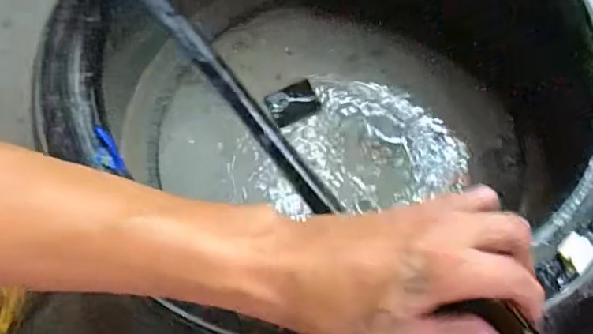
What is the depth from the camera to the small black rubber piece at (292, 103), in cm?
77.4
